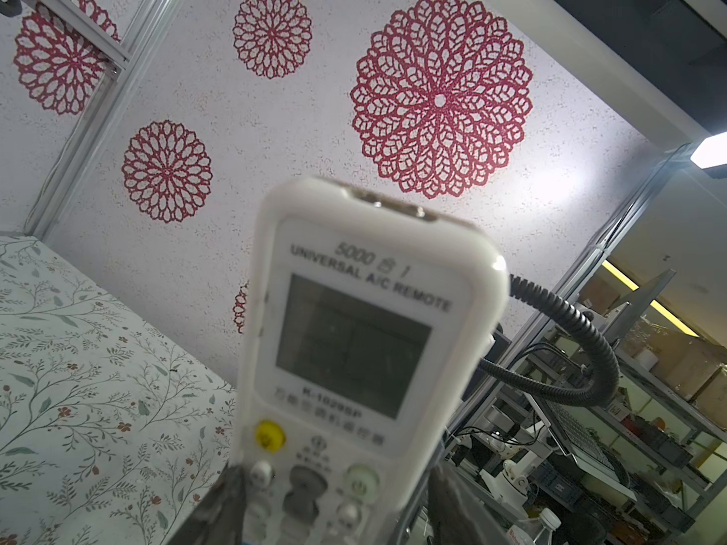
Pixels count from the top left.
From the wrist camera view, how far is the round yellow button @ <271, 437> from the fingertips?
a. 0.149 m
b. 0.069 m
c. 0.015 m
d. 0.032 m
d. 0.032 m
